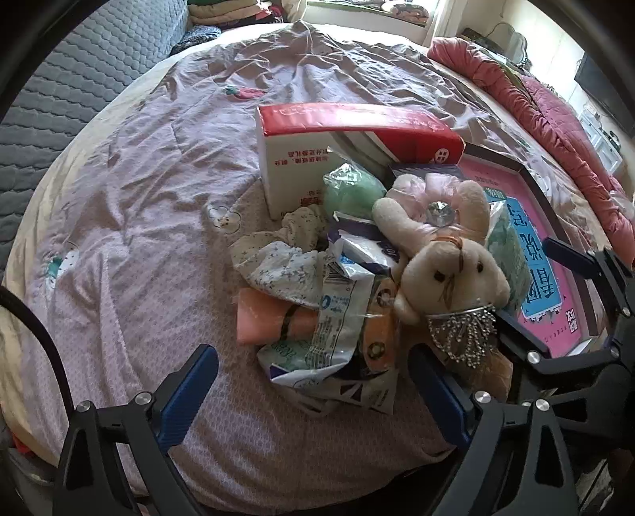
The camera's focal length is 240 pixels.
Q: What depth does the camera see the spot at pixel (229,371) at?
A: It's roughly 14 centimetres from the lens.
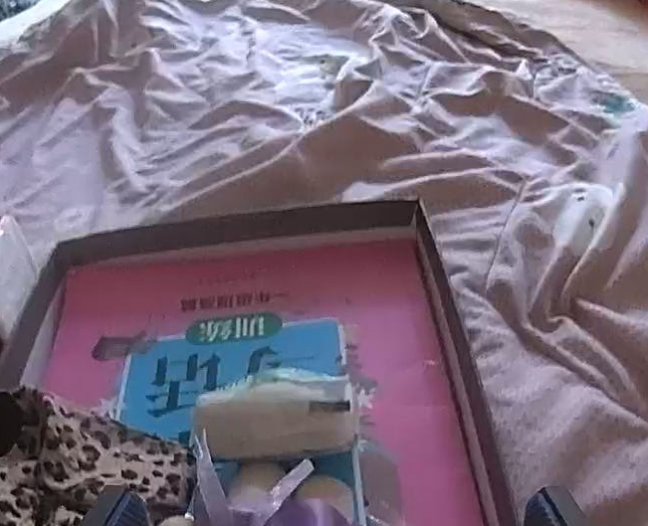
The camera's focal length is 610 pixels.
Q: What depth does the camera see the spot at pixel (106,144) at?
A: It's roughly 54 centimetres from the lens.
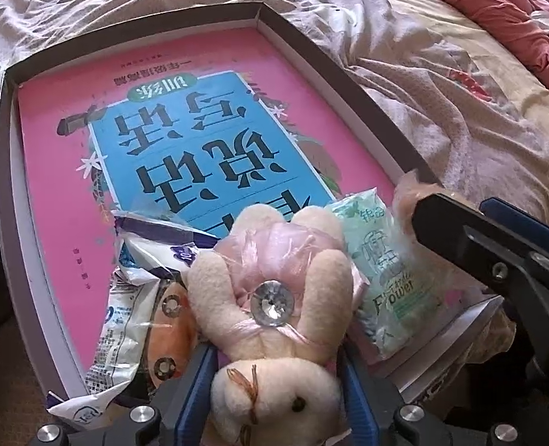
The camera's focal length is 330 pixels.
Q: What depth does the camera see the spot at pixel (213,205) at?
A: It's roughly 17 centimetres from the lens.
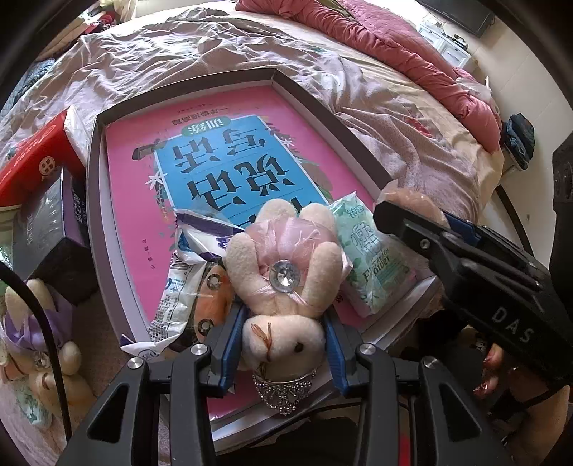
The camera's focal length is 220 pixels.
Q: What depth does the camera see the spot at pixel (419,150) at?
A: It's roughly 25 centimetres from the lens.
